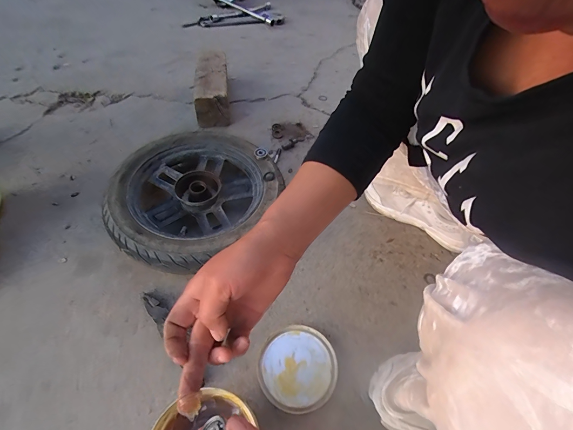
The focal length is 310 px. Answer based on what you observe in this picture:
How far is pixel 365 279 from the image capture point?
1.962 ft

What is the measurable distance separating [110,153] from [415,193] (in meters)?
0.720

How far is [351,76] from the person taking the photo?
104.4 centimetres

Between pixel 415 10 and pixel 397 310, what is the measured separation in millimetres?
468

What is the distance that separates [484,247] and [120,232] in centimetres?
53.3

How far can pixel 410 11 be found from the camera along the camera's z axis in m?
0.269

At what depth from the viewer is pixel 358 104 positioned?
1.208 ft

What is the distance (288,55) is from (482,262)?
120.7 centimetres

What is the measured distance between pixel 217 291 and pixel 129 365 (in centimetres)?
34.0

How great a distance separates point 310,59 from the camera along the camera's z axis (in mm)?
1165

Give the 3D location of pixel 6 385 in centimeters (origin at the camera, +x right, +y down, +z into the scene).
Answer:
(-41.4, 25.2, 45.2)

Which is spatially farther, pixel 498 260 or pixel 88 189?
pixel 88 189

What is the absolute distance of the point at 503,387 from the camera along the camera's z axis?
122 mm

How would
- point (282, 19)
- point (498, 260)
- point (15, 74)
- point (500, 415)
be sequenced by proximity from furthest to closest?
point (282, 19) > point (15, 74) > point (498, 260) > point (500, 415)

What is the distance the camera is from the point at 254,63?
110.9 cm

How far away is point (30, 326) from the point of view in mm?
500

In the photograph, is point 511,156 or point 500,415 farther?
point 511,156

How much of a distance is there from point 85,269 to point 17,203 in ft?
0.740

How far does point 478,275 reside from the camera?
17.5 centimetres

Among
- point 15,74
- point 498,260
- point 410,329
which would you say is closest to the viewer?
point 498,260

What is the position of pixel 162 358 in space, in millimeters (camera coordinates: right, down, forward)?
(-197, 229, 486)

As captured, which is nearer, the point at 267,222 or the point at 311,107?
the point at 267,222

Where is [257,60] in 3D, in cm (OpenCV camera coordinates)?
(-10.5, -56.8, 112.7)
